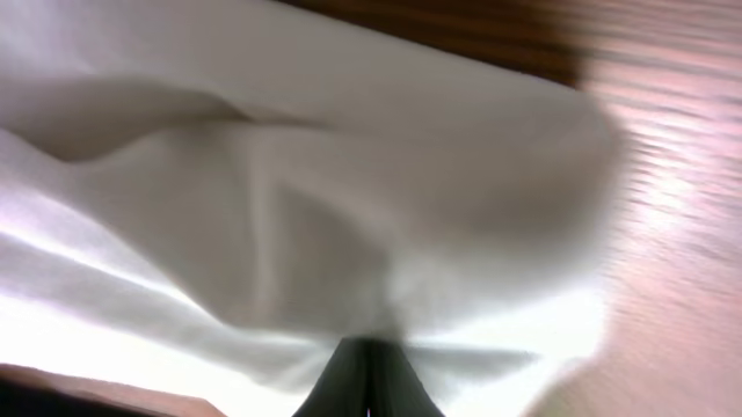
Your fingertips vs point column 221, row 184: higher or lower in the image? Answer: lower
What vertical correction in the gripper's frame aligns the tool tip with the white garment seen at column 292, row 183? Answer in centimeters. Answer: up 4.1cm
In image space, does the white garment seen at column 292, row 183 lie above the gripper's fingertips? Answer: yes
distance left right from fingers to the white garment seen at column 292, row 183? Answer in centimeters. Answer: left 1.6cm
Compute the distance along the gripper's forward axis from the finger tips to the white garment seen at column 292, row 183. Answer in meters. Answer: 0.006m
